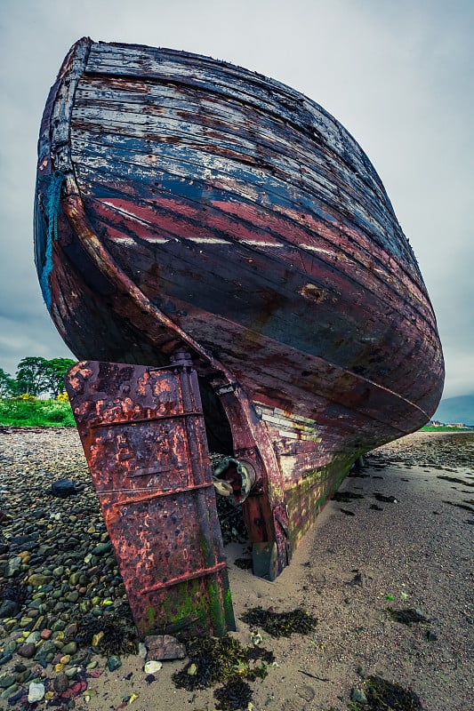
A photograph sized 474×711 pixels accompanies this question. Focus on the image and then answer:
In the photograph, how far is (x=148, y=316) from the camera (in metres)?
2.26

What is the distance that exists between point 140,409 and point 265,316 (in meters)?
1.12

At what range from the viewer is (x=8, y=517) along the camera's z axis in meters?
3.78

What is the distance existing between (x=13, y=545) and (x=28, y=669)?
1.62m

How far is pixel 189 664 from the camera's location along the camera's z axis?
6.04 ft

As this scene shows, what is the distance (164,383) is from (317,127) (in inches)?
110

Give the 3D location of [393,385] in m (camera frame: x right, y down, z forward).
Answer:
(1.76, 0.34, 3.76)

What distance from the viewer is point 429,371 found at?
179 inches

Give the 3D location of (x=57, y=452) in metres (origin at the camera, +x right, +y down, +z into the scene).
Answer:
(-4.96, 2.69, 9.23)

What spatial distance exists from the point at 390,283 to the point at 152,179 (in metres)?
2.31

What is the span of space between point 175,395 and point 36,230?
6.13 ft

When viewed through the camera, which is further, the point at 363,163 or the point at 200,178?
the point at 363,163

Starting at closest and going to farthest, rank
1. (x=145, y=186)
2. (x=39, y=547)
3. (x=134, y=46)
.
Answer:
(x=145, y=186)
(x=134, y=46)
(x=39, y=547)

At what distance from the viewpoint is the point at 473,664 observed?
1881 mm

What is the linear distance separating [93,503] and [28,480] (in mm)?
2195

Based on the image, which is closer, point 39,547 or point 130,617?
point 130,617

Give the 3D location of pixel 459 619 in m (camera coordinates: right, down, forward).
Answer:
(1.51, 1.79, 2.28)

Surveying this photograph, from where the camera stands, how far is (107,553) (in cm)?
297

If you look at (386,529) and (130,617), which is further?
(386,529)

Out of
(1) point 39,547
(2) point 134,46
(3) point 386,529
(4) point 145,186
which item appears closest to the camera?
(4) point 145,186

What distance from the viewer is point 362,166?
12.8 ft

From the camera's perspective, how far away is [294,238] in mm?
2412

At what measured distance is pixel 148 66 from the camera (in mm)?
2428
